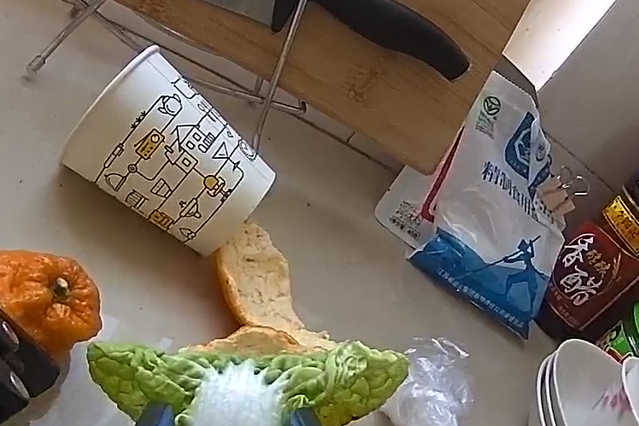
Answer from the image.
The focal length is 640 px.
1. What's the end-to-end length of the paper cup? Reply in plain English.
Along its longest axis, the paper cup measures 8.4cm.
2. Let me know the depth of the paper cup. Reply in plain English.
In camera coordinates, the paper cup has a depth of 26.5cm.
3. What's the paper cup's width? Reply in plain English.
The width of the paper cup is 5.9cm.
